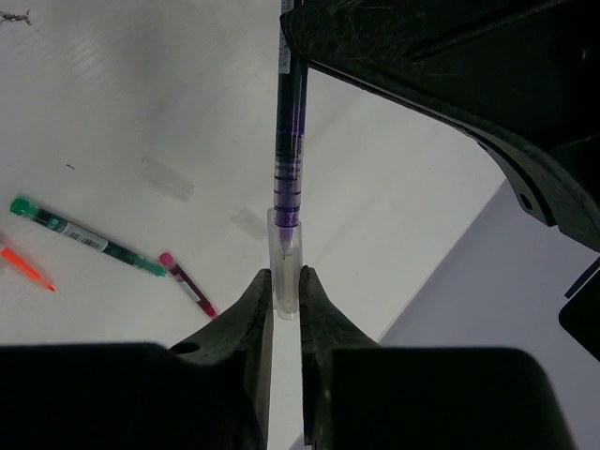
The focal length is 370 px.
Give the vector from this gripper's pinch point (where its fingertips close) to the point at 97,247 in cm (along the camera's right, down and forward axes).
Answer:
(-13.2, -0.6, 9.8)

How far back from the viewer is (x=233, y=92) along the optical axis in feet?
0.91

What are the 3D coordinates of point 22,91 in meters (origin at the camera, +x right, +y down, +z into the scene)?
(-0.149, -0.072, 0.195)

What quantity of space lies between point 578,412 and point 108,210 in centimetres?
64.6

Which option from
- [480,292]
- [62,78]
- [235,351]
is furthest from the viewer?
[480,292]

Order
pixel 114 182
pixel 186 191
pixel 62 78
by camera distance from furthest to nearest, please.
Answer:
pixel 186 191 > pixel 114 182 > pixel 62 78

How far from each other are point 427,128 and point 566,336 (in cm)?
40.6

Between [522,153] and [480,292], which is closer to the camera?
[522,153]

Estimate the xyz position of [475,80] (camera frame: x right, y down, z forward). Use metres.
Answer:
(0.050, -0.043, 0.106)

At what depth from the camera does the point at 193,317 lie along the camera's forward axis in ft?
1.12

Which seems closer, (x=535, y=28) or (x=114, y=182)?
(x=535, y=28)

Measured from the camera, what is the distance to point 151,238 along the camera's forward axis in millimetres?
281

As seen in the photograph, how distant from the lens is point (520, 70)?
0.10 metres

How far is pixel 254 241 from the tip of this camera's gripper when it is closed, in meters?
0.21

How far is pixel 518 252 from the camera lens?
68.7 centimetres

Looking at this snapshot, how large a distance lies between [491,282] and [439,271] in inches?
3.71

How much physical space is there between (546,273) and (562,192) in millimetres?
647

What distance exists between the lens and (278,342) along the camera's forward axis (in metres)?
0.11

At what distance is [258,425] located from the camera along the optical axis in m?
0.07

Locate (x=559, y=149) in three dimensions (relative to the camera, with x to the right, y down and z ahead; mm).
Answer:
(74, -23, 106)

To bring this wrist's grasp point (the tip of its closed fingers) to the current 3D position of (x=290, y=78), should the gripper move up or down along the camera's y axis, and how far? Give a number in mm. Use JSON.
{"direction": "up", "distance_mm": 66}

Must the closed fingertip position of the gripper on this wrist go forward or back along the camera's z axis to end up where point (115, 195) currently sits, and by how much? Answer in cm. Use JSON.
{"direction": "forward", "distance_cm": 10.0}

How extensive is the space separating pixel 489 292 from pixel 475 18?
0.66 meters

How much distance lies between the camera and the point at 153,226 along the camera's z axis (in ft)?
0.91

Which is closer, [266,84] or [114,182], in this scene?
[114,182]

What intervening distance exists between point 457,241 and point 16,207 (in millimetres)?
687

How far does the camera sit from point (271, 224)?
0.451 ft
